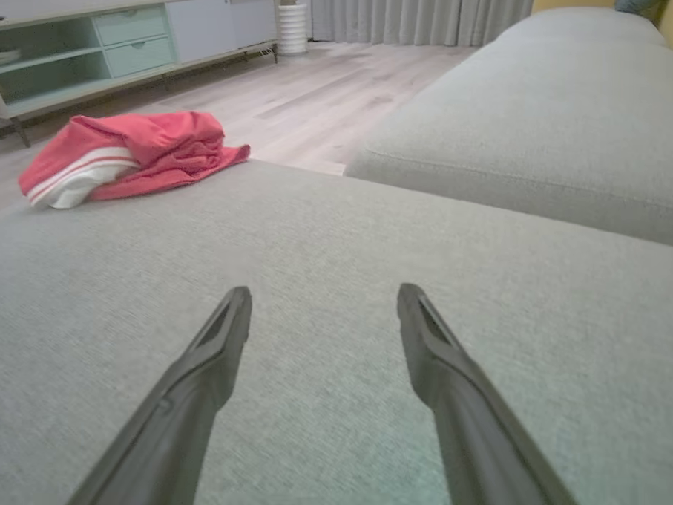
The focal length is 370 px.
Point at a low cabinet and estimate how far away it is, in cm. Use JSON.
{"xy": [103, 44], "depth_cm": 182.6}
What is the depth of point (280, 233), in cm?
27.9
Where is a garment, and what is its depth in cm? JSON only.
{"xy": [140, 152], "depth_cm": 35.1}
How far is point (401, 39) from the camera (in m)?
3.339
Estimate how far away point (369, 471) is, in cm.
14.0
